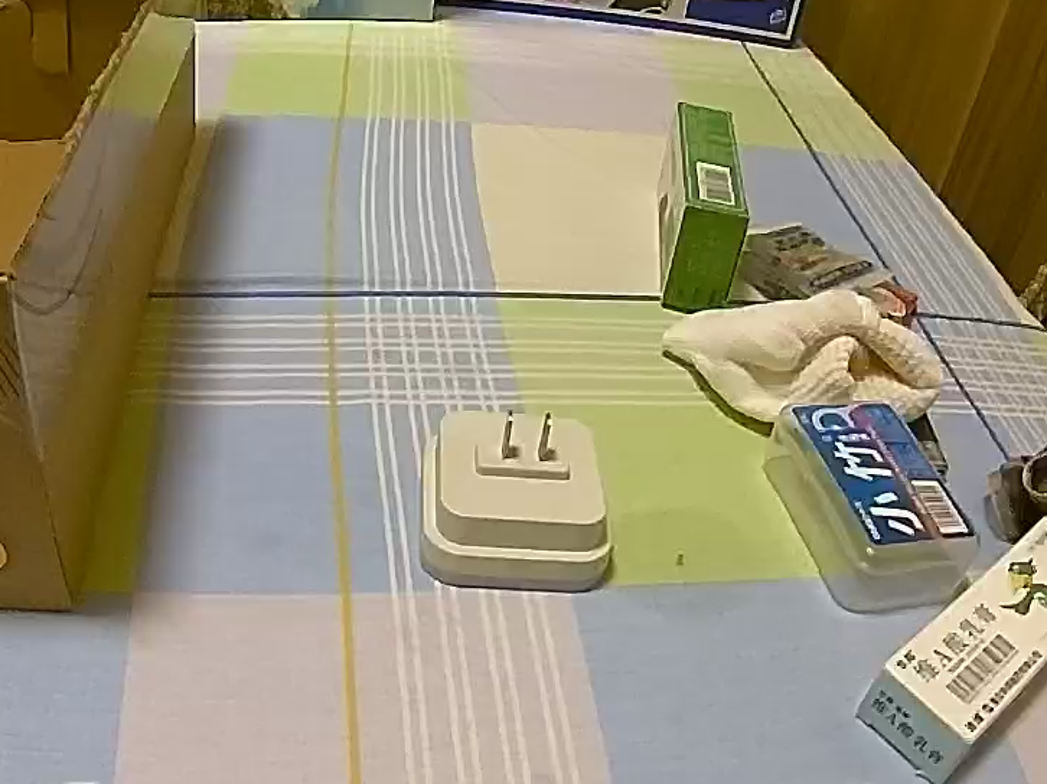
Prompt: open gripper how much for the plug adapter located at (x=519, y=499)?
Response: To grasp the plug adapter located at (x=519, y=499), the gripper must open about 2.4 inches.

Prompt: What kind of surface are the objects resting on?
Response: They are on a flat surface covered with a multicoloured checked cloth.

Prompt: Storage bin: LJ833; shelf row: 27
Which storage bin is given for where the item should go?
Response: Storage bin LJ833

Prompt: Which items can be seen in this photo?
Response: There are cardboard and printed boxes, a green box, a white plug adapter, a cream-coloured cloth item, and a clear plastic case with a blue label.

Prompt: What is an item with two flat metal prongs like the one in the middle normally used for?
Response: Plugging into a power outlet

